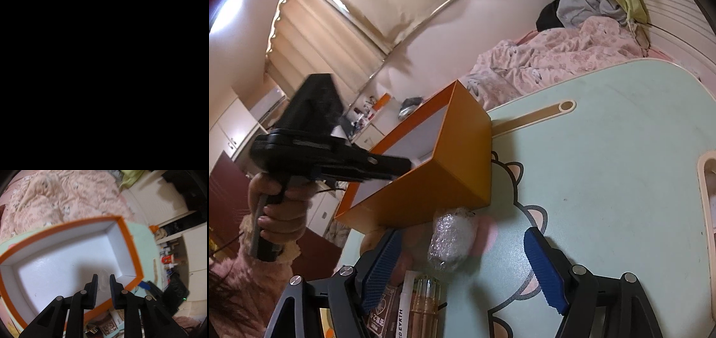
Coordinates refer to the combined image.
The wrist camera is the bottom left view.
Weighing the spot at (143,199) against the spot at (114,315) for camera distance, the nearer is the spot at (114,315).
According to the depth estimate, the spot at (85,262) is 15.6 cm from the camera.
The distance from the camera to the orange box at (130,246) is 14.6 cm.
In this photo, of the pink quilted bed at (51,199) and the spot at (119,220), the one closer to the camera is the spot at (119,220).
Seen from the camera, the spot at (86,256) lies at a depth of 15.9 cm.
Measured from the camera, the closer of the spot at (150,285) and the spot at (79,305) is the spot at (79,305).
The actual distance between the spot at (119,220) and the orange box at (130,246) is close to 5.6 cm.
